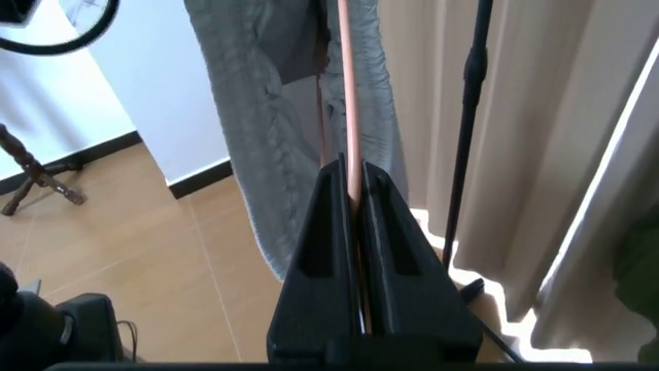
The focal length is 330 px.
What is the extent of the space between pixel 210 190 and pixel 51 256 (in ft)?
2.655

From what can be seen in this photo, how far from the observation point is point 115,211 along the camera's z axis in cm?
176.1

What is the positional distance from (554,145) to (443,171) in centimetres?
36.0

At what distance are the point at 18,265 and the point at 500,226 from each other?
2.106 meters

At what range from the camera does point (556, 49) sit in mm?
564

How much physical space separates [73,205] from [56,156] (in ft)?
1.530

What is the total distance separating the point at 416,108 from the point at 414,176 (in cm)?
27.6

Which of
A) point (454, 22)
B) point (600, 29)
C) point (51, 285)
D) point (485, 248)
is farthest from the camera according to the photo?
point (51, 285)

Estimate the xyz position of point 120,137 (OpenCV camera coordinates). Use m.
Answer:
(-1.388, -0.324, 2.222)

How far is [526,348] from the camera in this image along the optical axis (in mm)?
917

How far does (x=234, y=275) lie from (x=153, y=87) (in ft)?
2.974

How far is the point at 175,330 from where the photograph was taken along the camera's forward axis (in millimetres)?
1184

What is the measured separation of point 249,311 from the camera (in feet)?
3.892

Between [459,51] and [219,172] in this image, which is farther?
[219,172]

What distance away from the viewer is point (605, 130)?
1.846ft

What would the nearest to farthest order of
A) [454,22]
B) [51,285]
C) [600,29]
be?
[600,29]
[454,22]
[51,285]

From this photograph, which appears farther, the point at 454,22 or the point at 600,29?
the point at 454,22

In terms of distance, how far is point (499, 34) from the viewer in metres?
0.651

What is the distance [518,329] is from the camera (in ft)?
3.143

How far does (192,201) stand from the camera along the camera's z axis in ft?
5.578

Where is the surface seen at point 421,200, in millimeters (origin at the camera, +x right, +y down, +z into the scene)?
(336, 52, 1199)

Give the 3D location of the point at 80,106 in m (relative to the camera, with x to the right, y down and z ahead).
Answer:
(-1.519, -0.487, 2.029)
